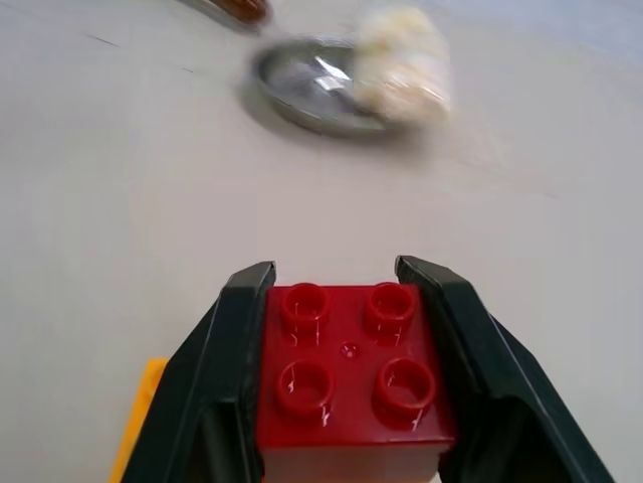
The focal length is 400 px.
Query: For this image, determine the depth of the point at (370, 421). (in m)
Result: 0.062 m
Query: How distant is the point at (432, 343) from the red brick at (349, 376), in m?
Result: 0.017 m
